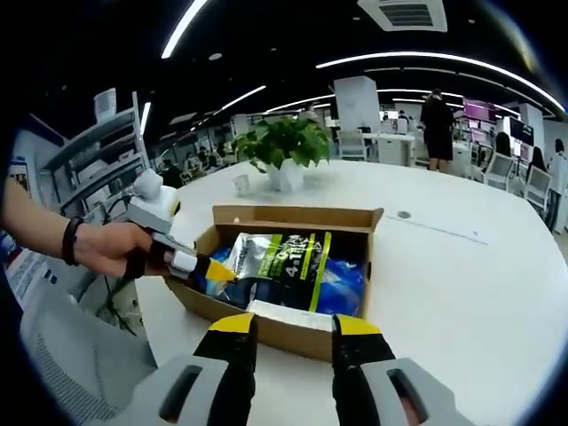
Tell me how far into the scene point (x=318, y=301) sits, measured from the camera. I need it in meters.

The camera is 0.202 m from point (x=318, y=301).

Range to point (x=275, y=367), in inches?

7.2 in from the camera.

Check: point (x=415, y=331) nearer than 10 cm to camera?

No.

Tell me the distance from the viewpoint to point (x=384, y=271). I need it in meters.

Point (x=384, y=271) sits about 0.291 m away.

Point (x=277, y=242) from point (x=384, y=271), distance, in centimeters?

They're about 18.9 cm apart.

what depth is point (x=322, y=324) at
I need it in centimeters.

Estimated at 16.4 cm.

